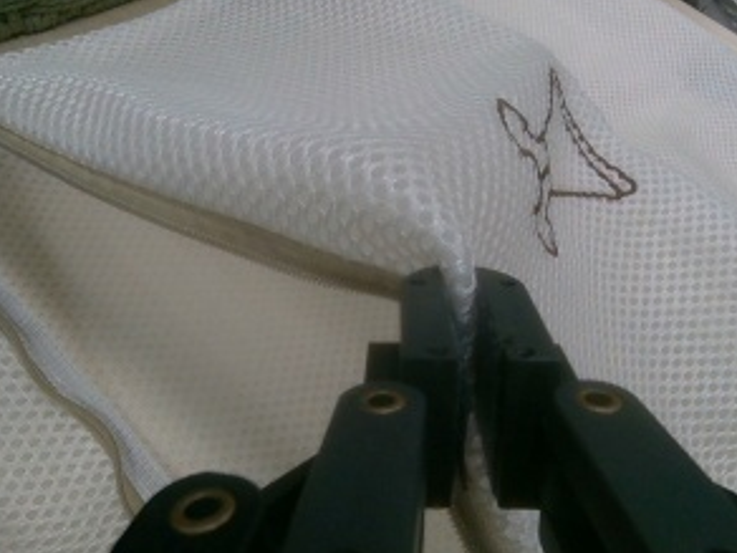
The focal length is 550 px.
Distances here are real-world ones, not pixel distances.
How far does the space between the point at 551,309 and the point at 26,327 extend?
17.2 centimetres

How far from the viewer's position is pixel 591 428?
0.206 ft

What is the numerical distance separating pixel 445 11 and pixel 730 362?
0.176 meters

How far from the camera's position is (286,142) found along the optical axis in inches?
5.18

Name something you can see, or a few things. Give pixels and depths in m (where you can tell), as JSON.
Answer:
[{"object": "stitched bird motif", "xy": [559, 162], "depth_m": 0.208}, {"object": "mesh bag", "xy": [251, 112]}]

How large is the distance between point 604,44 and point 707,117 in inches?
2.98

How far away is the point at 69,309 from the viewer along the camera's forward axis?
18.5 cm

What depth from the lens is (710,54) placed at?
1.076ft

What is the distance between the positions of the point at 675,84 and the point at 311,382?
0.286m

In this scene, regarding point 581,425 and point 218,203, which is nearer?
point 581,425

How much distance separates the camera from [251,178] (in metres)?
0.137

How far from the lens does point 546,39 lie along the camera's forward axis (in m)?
0.320

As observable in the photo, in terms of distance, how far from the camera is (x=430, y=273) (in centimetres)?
10.5

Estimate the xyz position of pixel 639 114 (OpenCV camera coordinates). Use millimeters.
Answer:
(152, -91, 297)

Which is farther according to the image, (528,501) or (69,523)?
(69,523)

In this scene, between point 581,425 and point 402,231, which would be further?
point 402,231

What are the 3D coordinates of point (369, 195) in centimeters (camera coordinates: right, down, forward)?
(0.0, -1.7, 11.8)

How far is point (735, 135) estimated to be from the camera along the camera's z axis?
11.87 inches
